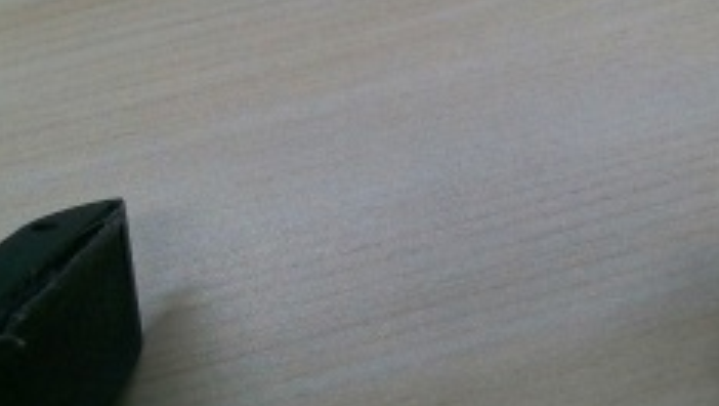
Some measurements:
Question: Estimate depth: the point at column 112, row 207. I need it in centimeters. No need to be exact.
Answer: approx. 8 centimeters

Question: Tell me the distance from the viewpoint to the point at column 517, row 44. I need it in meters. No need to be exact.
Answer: approx. 0.12 meters

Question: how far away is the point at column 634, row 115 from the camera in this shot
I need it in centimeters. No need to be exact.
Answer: approx. 11 centimeters

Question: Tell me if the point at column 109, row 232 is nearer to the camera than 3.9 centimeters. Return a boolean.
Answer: false

